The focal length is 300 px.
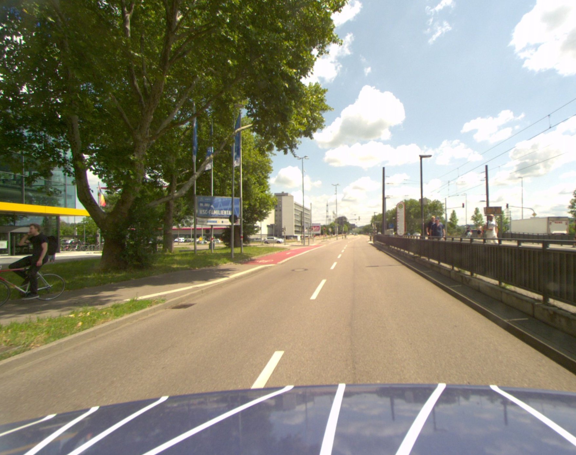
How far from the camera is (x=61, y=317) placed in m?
7.16

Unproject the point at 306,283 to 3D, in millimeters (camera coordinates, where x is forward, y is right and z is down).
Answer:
(10169, 711, 1924)

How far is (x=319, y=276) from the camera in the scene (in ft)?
38.4

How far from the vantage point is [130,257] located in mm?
12398

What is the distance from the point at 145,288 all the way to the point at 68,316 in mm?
3035

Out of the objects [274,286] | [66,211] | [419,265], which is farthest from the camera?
[66,211]

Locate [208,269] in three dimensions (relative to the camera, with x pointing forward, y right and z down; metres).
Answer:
(15.44, -3.73, 2.05)

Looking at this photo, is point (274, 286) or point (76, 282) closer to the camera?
point (274, 286)

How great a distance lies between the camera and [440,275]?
851 cm

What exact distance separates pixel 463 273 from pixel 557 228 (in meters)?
39.7

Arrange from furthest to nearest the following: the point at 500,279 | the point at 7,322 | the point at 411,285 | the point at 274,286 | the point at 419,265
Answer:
the point at 419,265
the point at 274,286
the point at 411,285
the point at 7,322
the point at 500,279

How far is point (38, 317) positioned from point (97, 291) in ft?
9.95

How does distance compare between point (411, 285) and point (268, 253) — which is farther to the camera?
point (268, 253)

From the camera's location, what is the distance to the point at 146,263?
13.4 m

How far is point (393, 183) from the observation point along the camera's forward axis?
105 feet

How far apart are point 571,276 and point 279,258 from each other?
1929 centimetres

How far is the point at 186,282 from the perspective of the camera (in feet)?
37.1

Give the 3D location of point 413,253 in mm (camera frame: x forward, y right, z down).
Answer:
(13342, 6063, 1243)

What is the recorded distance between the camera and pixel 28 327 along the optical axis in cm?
643

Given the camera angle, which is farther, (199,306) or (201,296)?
(201,296)

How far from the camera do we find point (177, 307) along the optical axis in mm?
7740

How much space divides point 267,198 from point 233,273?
88.4 feet

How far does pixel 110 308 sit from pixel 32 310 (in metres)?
1.94
